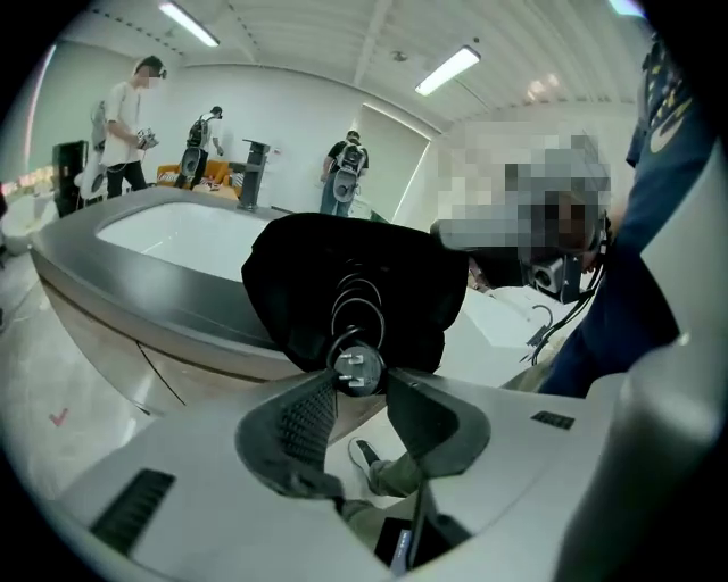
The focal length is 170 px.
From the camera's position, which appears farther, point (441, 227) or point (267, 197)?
point (267, 197)

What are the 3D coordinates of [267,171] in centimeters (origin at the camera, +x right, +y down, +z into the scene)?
(-174.2, -218.9, 260.8)

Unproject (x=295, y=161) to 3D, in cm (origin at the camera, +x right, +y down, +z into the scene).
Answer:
(-127.3, -242.9, 274.6)

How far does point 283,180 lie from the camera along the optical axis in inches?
113.72

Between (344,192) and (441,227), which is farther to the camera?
(344,192)

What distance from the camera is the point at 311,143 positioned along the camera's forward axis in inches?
102.95

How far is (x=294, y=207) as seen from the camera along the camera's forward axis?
10.602ft

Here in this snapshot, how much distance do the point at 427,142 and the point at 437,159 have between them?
45.7cm

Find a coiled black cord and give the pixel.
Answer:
[356, 301]

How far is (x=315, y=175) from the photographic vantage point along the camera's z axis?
116.81 inches

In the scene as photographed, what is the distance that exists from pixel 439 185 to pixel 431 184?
22.7cm

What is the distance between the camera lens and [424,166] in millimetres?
3302

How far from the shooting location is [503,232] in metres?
0.09

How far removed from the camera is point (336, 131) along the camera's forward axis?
2565 millimetres

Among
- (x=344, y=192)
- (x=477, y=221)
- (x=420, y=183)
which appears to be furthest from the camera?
(x=420, y=183)

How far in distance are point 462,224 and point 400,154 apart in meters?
4.20

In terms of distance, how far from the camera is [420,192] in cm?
366.9

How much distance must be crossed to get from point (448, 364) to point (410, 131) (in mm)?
4235
